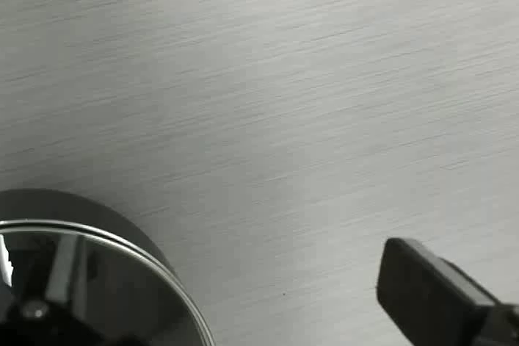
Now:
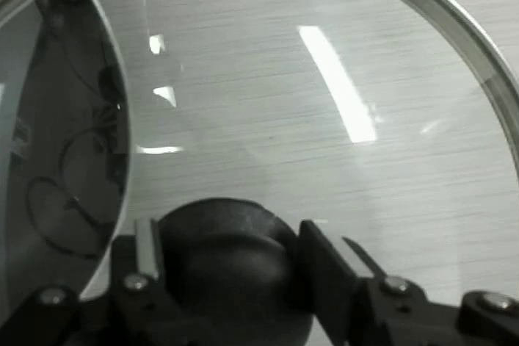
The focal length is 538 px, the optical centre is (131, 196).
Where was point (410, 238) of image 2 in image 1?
[385, 344]
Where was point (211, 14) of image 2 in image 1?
[235, 222]
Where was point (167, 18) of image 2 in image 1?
[204, 229]
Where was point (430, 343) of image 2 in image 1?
on the gripper
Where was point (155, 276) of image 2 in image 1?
on the gripper
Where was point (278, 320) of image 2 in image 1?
moved
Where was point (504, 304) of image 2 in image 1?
on the gripper
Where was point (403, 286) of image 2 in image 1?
on the gripper
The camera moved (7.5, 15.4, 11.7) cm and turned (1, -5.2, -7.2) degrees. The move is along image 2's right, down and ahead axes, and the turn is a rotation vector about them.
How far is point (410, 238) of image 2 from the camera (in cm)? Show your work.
In image 1: (385, 344)
Lens distortion: small
With the camera's turn undone = (385, 344) rotated by (-1, 5.2, 7.2) degrees = (426, 397)
Disparity in y = 397 - 238 = 159 px
Pixels from centre = 397 - 196 = 201 px
Depth = (focal length * move down - pixels from centre * move ahead) / disparity = (538 * 15.4 - 201 * 11.7) / 159 = (8285.2 - 2351.7) / 159 = 5933.5 / 159 = 37.3 cm
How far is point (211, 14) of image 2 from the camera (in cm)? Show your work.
In image 1: (235, 222)
Lens distortion: small
With the camera's turn undone = (235, 222) rotated by (-1, 5.2, 7.2) degrees = (282, 248)
Disparity in y = 248 - 14 = 234 px
Pixels from centre = 248 - 196 = 52 px
Depth = (focal length * move down - pixels from centre * move ahead) / disparity = (538 * 15.4 - 52 * 11.7) / 234 = (8285.2 - 608.4) / 234 = 7676.8 / 234 = 32.8 cm
